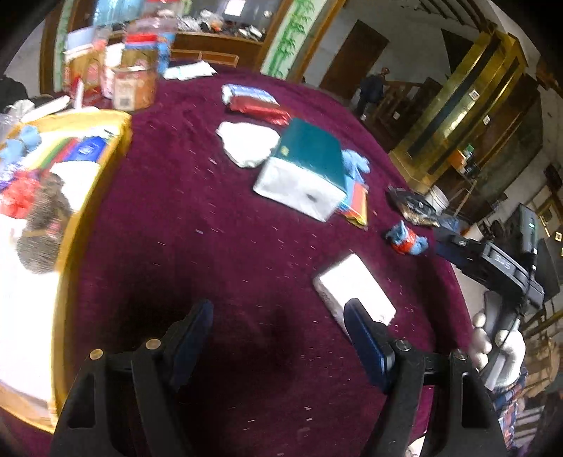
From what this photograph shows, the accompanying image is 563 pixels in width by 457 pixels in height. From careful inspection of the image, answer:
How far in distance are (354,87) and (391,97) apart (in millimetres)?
1765

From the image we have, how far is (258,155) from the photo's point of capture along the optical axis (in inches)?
9.78

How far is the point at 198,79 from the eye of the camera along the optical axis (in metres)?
0.39

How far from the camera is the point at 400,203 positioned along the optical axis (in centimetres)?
34.0

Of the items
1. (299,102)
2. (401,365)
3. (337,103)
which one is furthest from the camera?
(337,103)

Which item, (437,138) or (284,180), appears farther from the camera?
(437,138)

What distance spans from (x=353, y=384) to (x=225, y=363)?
11.7cm

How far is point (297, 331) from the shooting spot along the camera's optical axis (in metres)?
0.17

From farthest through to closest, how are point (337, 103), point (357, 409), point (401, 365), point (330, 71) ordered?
point (330, 71)
point (337, 103)
point (357, 409)
point (401, 365)

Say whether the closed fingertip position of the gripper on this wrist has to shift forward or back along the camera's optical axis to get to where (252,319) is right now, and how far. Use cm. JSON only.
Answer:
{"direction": "forward", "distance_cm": 3.3}

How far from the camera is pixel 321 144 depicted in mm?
258

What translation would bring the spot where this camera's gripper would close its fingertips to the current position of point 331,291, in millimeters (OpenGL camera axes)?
(47, -8, -52)

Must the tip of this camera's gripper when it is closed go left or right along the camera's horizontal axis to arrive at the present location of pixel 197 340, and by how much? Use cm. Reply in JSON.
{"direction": "left", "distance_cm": 3.7}

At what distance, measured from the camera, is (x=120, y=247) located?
0.15 metres

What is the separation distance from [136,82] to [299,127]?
266 millimetres

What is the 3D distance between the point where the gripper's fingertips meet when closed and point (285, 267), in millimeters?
74

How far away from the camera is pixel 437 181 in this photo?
1935 mm

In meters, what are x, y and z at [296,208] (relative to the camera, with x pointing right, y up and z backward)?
(0.021, 0.039, -0.244)

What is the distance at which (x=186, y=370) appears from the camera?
0.07m

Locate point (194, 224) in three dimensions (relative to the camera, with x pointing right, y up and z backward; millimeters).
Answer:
(-77, 17, -190)

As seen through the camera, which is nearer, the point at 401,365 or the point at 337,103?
the point at 401,365

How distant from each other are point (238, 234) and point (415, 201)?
33.2cm

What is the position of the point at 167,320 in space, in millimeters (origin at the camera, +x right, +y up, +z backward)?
(-81, -57, -138)

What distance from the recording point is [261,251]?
0.20 metres

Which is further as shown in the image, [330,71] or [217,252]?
[330,71]

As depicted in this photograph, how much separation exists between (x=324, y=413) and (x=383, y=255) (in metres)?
0.21

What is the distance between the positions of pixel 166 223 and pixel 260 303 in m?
0.11
